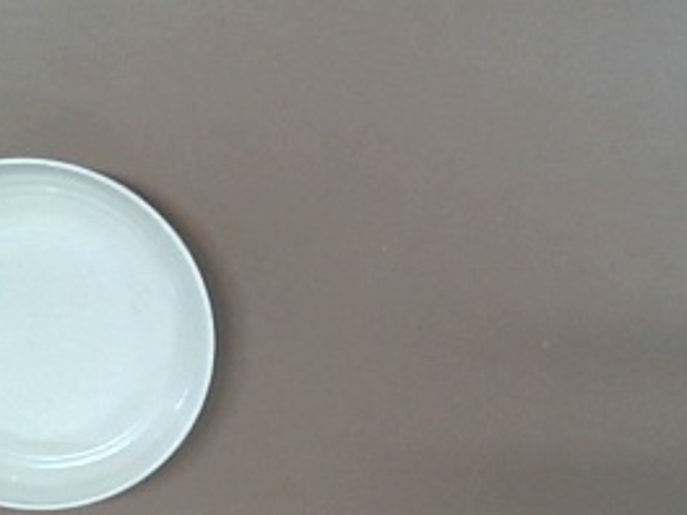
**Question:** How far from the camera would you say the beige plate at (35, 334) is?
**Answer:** 55.8 centimetres

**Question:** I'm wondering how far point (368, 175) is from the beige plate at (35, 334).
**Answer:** 20.7 centimetres

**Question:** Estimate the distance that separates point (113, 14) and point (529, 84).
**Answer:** 22.6 centimetres

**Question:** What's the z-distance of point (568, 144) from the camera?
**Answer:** 56.2 centimetres

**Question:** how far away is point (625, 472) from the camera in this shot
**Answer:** 59.9 centimetres

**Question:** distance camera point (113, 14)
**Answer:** 53.4 centimetres

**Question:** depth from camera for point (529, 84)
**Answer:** 55.5 centimetres

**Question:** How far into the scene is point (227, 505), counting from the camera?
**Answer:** 58.9 centimetres

